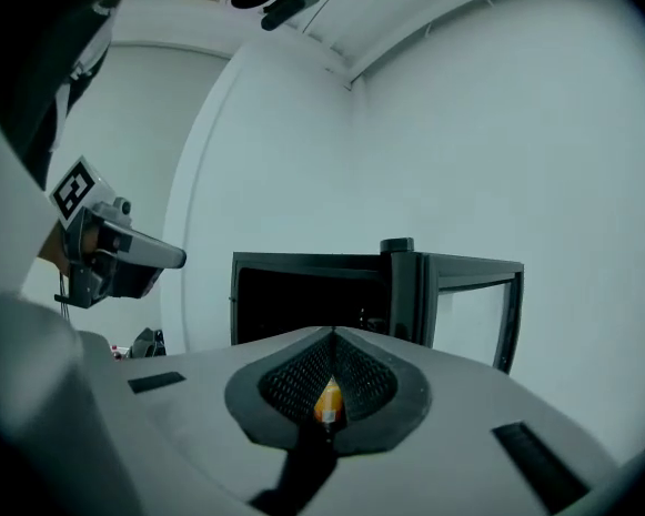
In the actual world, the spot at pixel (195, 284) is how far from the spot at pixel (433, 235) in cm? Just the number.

114.4

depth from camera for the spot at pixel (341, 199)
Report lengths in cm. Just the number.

107.3

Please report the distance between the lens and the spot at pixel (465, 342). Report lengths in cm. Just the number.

56.5

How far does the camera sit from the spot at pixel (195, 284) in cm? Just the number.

62.7

